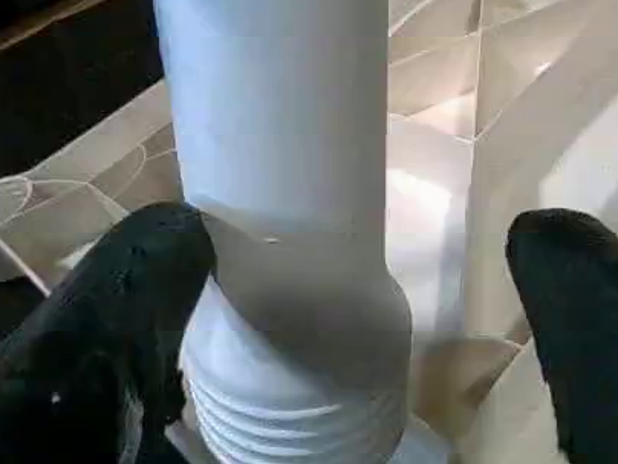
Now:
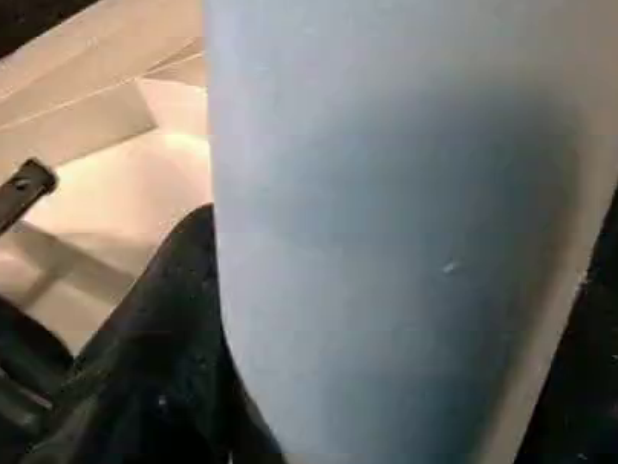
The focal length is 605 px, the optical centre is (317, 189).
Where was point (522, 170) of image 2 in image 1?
out of view
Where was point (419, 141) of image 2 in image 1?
out of view
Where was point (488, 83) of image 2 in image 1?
out of view
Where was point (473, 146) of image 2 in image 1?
out of view
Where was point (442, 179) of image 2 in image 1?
out of view
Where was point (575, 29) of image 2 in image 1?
out of view
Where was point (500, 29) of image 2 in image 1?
out of view
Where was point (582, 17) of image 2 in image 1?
out of view
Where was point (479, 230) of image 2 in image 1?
out of view
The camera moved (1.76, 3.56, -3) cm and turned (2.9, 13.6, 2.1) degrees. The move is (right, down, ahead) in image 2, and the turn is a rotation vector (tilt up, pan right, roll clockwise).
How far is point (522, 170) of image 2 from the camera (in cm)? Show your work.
Same point in image 1: out of view, so can't triangulate
Depth ≈ 5.0 cm
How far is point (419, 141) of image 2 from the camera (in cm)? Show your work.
Same point in image 1: out of view, so can't triangulate
Depth ≈ 4.9 cm
